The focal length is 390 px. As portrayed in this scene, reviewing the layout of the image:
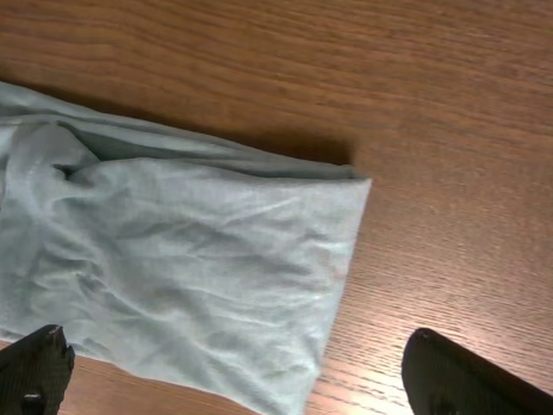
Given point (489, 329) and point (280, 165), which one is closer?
point (280, 165)

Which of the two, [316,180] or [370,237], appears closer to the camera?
[316,180]

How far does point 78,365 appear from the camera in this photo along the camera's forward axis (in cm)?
24.5

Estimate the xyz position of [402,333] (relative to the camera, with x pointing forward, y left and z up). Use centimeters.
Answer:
(22.7, -7.0, -7.1)

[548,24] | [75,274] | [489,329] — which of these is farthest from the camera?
[489,329]

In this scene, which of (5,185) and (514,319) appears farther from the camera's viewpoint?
(514,319)

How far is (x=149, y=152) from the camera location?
0.193 m

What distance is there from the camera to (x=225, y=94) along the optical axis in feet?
0.639

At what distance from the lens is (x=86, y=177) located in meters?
0.185

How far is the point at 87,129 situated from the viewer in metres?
0.194

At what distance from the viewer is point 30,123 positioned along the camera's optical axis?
190 mm

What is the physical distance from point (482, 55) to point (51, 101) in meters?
0.214

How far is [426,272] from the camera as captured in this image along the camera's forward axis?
0.216 m

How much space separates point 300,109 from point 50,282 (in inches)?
6.53

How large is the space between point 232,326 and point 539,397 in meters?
0.172

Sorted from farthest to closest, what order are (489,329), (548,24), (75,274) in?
(489,329), (75,274), (548,24)

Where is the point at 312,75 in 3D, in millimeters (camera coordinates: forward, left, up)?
(191, -17, 64)

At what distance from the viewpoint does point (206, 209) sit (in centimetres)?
19.0

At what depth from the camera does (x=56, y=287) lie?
0.678 feet

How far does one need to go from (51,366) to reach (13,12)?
0.194m

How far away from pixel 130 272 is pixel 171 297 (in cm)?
2.7

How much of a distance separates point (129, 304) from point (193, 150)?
0.093 m

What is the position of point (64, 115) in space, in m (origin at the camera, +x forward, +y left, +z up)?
(0.195, 0.113, 0.049)
